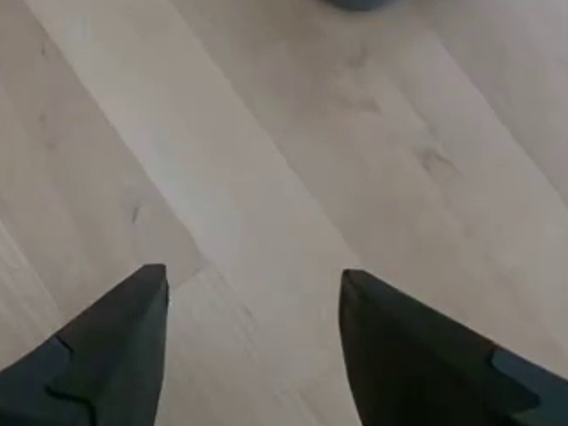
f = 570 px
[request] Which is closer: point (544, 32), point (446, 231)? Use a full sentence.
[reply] Comparing point (544, 32) and point (446, 231), the smaller distance from the camera belongs to point (446, 231).
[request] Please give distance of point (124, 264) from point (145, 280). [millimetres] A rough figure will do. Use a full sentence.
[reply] The 3D distance between point (124, 264) and point (145, 280) comes to 85 millimetres.
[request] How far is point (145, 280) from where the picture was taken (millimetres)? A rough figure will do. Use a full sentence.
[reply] In camera coordinates, point (145, 280) has a depth of 95 millimetres.
